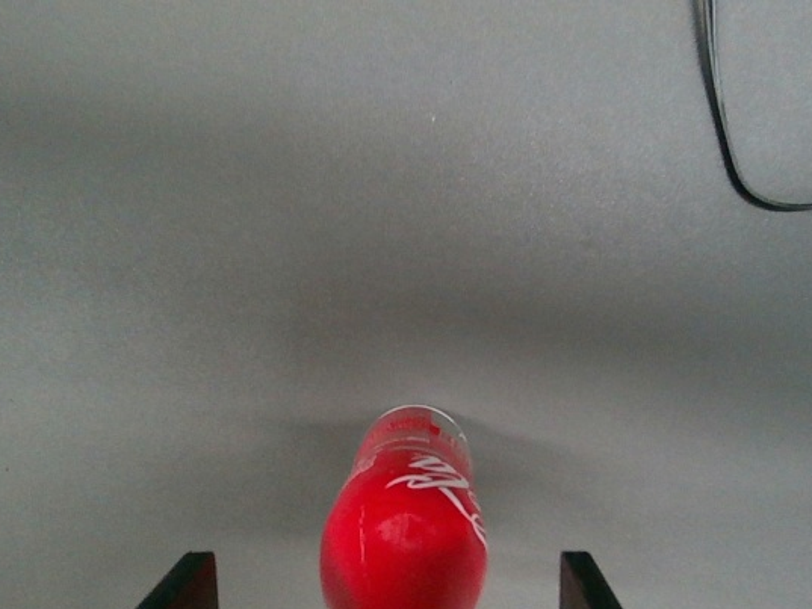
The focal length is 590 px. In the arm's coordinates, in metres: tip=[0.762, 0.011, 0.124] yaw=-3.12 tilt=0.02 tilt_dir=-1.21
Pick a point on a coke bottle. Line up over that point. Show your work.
Coke bottle: pixel (402, 544)
Spot straight below the gripper: (381, 563)
Gap right in the image ≈ 0.007 m
Gap up in the image ≈ 0.010 m
Image right, in the arm's axes = (cos(yaw), sin(yaw)) = (cos(-3.12), sin(-3.12)) = (-1.000, -0.022)
Image up, in the arm's axes = (-sin(yaw), cos(yaw)) = (0.022, -1.000)
Move = gap right · image right + gap up · image up = 0.007 · (-1.000, -0.022) + 0.010 · (0.022, -1.000) = (-0.007, -0.010) m
Target = tip + move = (0.762, 0.011) + (-0.007, -0.010) = (0.755, 0.001) m
Distance to move = √((-0.007)² + (-0.010)²) = 0.012 m
Lined up to begin with (within 0.02 m)? 0.012 < 0.02, so yes
